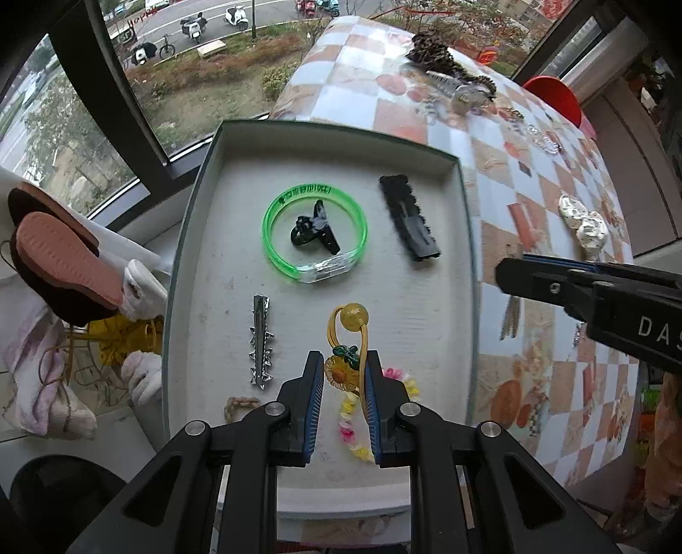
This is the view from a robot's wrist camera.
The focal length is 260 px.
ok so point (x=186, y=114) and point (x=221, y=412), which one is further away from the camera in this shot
Point (x=186, y=114).
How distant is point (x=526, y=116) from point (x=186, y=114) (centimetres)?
Around 162.4 cm.
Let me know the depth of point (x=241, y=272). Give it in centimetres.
Around 18.2 cm.
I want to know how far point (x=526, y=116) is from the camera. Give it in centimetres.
Around 32.1 cm.
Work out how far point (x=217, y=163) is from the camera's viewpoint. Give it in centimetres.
Around 17.8 cm.
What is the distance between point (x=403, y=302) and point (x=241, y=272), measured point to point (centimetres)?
Around 12.4 cm.
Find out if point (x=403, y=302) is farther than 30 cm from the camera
No.
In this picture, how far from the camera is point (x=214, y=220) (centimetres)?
Around 18.5 cm.
